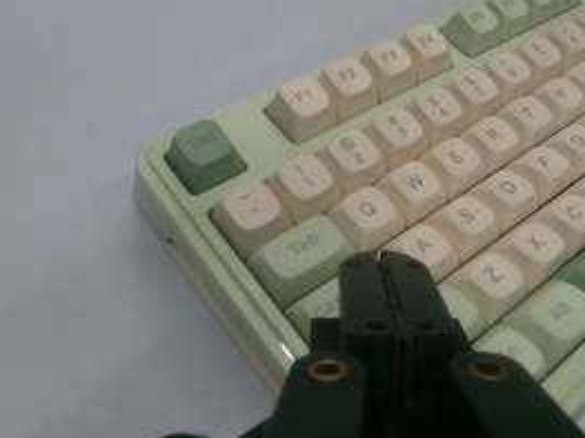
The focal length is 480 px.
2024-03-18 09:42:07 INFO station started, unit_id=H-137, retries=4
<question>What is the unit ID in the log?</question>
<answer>H-137</answer>
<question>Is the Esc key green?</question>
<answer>Yes, it's green.</answer>
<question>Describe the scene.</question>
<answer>A light green keyboard with cream and green keycaps sits at an angle on a plain, pale bluish-grey surface. Only its left part is in view. A dark gripper with two brass-coloured rings reaches in from the bottom of the image, covering some of the lower keys.</answer>
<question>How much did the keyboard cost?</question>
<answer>Can't tell from the photo.</answer>
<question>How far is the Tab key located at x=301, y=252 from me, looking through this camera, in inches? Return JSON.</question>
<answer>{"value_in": 5.2}</answer>
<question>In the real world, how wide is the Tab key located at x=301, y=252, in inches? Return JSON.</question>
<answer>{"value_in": 0.7}</answer>
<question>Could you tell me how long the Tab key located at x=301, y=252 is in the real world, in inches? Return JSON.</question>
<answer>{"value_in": 1.0}</answer>
